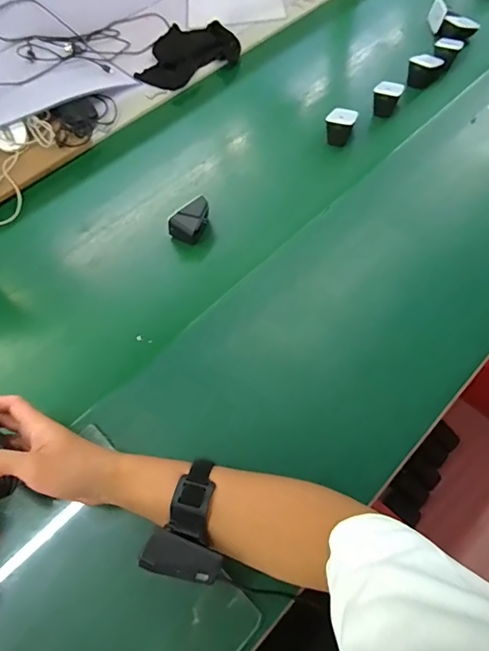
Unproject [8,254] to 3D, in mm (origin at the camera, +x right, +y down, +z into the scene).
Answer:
(-360, -108, 659)

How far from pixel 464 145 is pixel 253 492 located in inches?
25.62

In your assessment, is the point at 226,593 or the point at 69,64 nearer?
the point at 226,593

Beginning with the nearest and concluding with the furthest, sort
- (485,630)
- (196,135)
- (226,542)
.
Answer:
(485,630), (226,542), (196,135)

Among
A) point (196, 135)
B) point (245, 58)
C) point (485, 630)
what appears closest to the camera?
point (485, 630)

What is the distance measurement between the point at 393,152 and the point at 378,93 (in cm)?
11.1

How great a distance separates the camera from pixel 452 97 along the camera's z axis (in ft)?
2.540

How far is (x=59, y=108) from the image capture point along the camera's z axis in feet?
2.489

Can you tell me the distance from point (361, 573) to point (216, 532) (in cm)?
13.7

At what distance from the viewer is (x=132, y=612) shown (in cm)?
44.1

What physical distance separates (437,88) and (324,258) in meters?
0.416

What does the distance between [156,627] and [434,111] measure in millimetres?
862

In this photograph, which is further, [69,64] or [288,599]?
[69,64]

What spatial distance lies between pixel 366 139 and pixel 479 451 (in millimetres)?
660

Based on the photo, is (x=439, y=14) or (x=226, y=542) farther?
(x=439, y=14)

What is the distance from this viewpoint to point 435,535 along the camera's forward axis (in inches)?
32.26

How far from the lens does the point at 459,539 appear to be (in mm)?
831

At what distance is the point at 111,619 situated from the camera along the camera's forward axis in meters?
0.439

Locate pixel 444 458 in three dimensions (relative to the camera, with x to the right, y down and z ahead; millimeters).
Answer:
(416, 277, 900)

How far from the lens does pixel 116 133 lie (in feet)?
2.556

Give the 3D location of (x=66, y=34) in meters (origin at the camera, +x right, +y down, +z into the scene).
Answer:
(-0.364, -0.597, 0.887)

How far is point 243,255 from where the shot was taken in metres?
0.636

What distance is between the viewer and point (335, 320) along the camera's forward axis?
695mm
